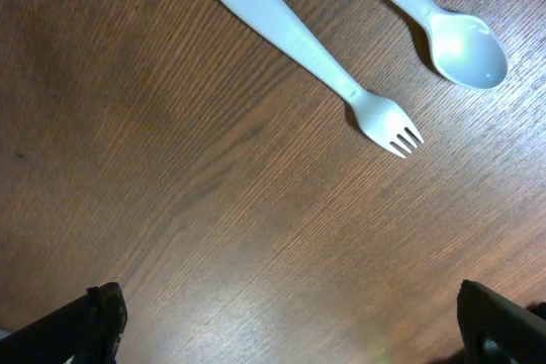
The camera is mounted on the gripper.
Is the fork sitting left or right of the fingertips? right
Shift the hand to face the spoon at [466, 50]: how much over and up or down (millimetres)? Count right and down as positive. 104, -62
Distance of the spoon at [466, 50] from the lens (millimetres)? 185
Please report the distance between the lens and the fork. (in millimetres) 203
